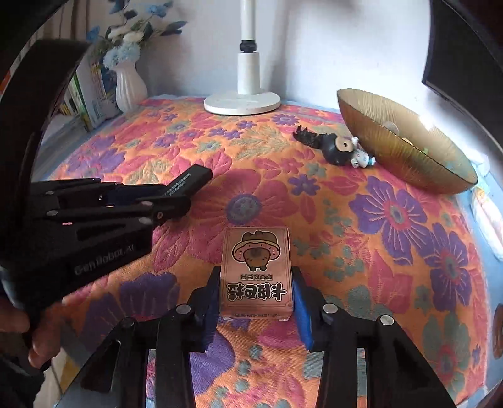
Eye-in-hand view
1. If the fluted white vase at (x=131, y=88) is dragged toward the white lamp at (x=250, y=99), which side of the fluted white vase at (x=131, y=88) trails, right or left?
Left.
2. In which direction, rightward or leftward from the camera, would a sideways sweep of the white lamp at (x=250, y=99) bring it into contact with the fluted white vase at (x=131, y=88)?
Leftward.
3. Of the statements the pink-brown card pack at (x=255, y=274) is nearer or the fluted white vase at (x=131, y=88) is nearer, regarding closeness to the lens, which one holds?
The pink-brown card pack is nearer.
